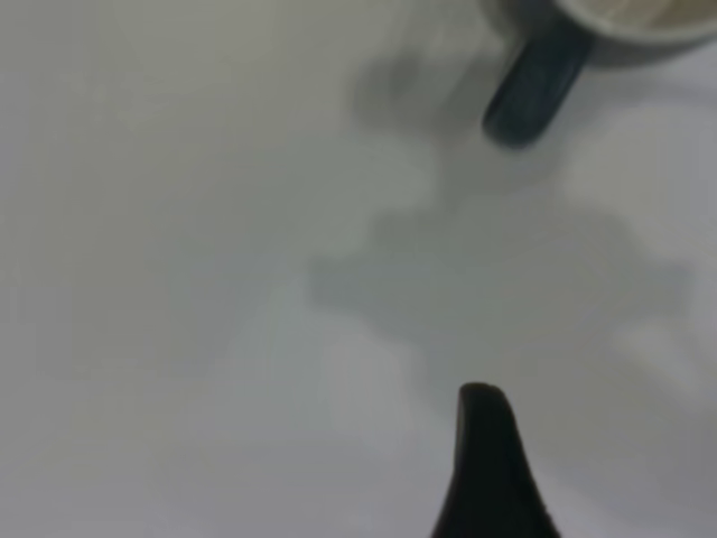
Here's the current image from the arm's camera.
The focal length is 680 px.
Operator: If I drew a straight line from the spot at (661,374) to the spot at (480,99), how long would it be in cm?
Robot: ~14.0 cm.
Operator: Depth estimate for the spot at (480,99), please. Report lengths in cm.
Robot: ~28.0 cm.
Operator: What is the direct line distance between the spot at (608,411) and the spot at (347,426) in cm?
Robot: ~11.8 cm.
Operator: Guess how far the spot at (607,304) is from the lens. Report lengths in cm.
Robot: ~29.1 cm.
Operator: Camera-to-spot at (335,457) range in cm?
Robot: ~33.1 cm.
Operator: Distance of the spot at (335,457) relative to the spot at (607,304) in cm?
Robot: ~14.4 cm.
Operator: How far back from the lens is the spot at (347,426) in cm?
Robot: ~32.6 cm.
